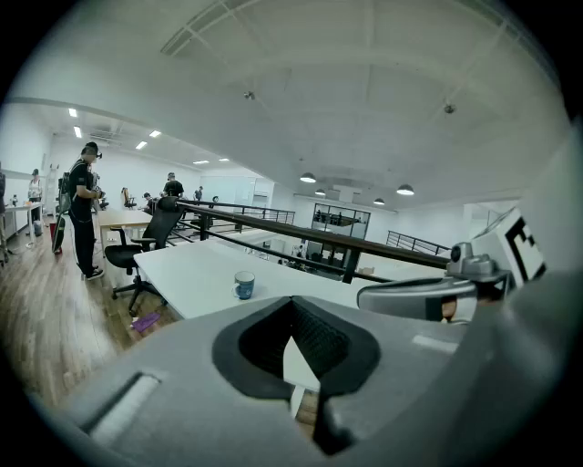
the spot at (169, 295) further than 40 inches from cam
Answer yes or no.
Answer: no
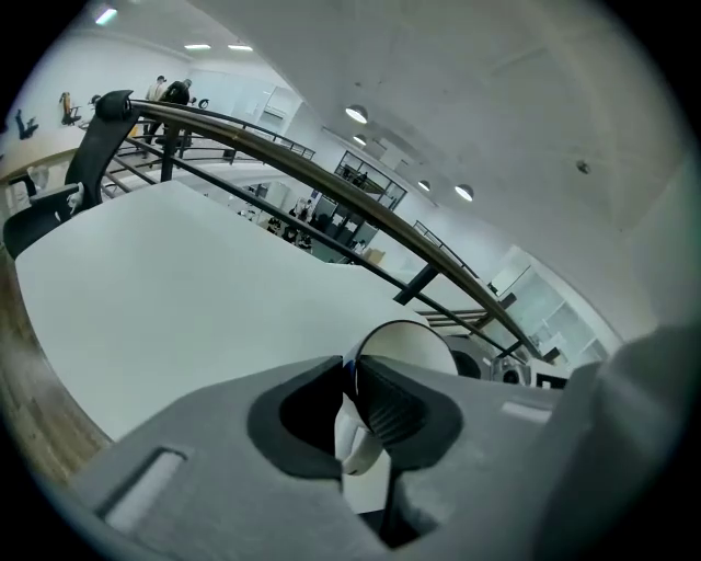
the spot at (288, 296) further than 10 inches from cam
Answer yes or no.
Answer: yes
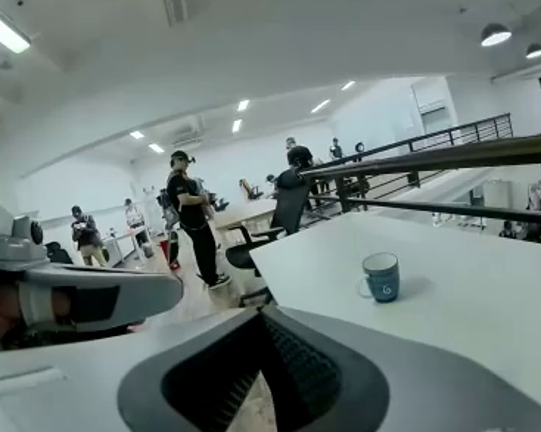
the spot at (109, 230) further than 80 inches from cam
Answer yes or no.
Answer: yes
